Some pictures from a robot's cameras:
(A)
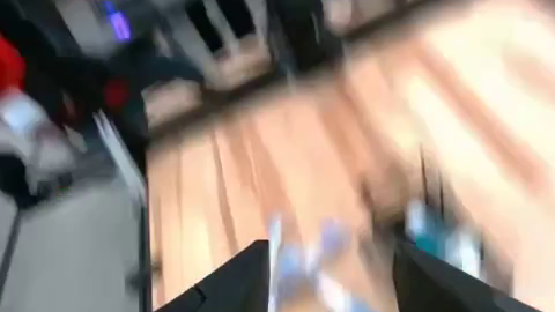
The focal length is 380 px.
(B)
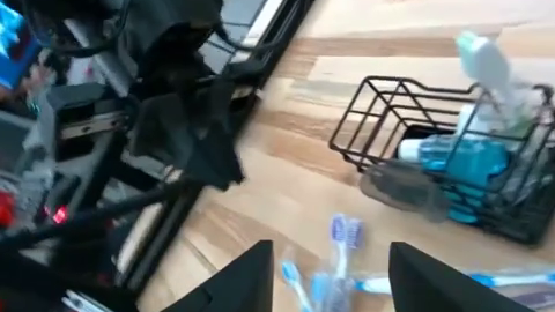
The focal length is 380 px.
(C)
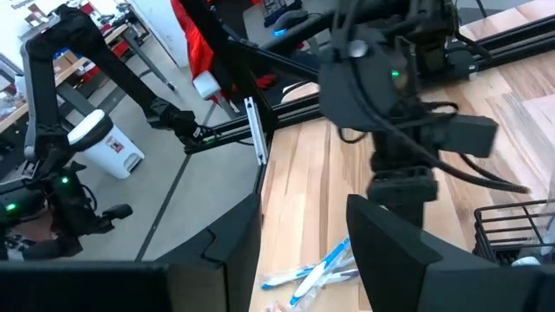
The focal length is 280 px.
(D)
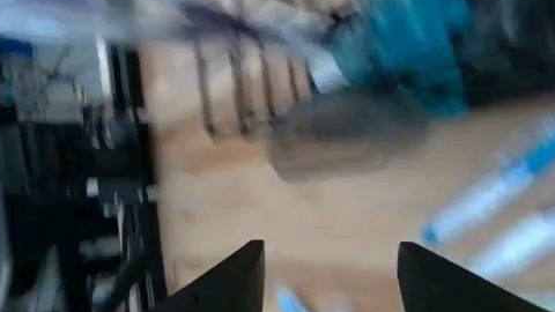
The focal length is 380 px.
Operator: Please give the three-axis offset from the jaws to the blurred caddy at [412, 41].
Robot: Right 4.3 cm / up 6.0 cm / forward 9.2 cm
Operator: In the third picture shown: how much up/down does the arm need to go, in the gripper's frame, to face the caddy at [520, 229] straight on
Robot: Down 13.6 cm
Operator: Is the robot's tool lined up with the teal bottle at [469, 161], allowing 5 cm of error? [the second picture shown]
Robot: No
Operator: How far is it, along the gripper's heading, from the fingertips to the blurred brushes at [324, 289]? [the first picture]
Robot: 28.1 cm
